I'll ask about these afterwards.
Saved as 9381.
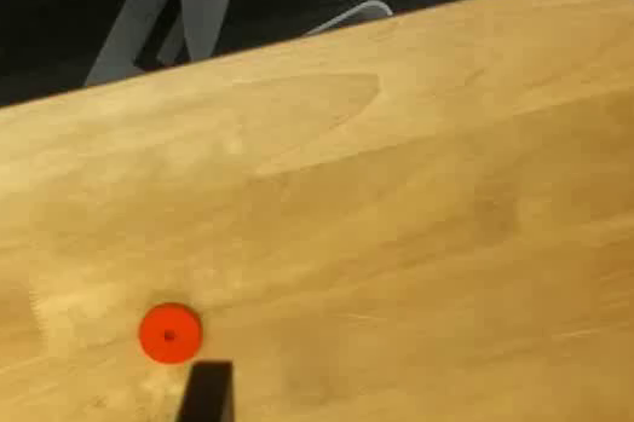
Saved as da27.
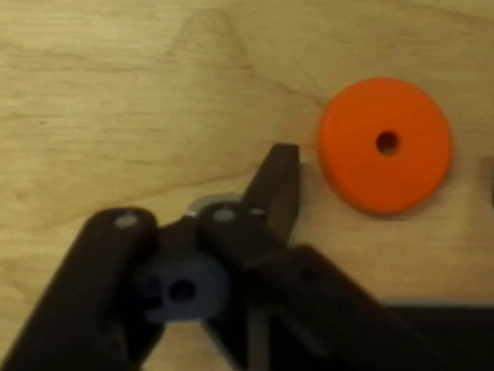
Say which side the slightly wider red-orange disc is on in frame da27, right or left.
right
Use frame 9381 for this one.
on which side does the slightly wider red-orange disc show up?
left
